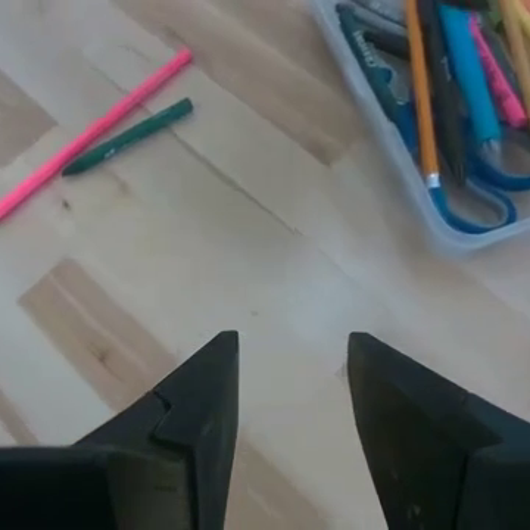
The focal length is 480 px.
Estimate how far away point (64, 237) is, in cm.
27.2
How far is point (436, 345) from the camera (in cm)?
24.2
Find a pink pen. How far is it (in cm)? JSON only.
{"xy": [510, 108], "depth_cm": 25.4}
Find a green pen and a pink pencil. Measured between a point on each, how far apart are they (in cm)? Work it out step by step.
Green pen: at (167, 117), depth ≈ 29.3 cm
Pink pencil: at (145, 90), depth ≈ 30.1 cm
Offset in the image plane ≈ 2.5 cm
Depth offset = 30.1 − 29.3 = 0.8 cm
Total distance = √(offset in the image plane² + depth offset²) = √(2.5² + 0.8²) = 2.6 cm
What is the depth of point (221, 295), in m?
0.256
